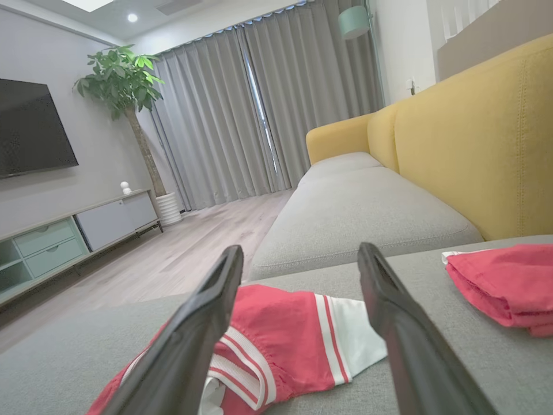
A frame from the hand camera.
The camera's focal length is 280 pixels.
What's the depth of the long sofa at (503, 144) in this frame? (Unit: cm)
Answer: 52.3 cm.
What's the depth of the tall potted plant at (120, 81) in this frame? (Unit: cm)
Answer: 306.5 cm.
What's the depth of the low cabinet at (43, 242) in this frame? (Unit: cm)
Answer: 197.3 cm.
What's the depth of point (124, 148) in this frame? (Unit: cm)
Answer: 340.8 cm.
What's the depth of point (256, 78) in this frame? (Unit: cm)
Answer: 366.2 cm.
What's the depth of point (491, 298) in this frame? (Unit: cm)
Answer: 25.6 cm.
